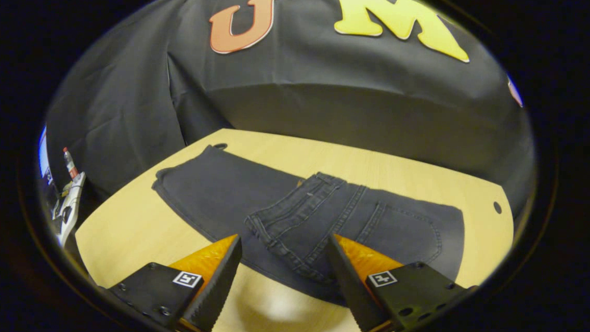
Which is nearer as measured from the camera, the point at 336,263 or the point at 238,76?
the point at 336,263

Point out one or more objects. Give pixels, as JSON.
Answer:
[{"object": "waist", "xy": [289, 222]}, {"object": "table", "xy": [122, 234]}, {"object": "jeans", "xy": [366, 224]}]

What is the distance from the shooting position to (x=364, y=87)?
1.156ft

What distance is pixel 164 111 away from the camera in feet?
2.011

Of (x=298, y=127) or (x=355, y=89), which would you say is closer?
(x=355, y=89)

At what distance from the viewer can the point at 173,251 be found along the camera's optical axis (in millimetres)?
175

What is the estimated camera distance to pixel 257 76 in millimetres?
449

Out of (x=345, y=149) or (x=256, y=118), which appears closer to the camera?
(x=345, y=149)

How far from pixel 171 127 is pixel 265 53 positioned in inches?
24.78

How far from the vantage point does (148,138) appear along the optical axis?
71.4 centimetres

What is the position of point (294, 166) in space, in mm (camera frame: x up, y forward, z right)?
(0, 385, -1)

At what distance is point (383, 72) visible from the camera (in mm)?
310

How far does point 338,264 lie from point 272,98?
0.502 metres

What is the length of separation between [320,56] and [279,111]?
234 mm

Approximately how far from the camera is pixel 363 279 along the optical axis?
0.070 m

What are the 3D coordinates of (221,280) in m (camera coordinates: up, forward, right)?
(-0.081, 0.073, -0.044)

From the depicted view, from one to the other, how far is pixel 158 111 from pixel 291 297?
0.994 meters

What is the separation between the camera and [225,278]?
8.1cm
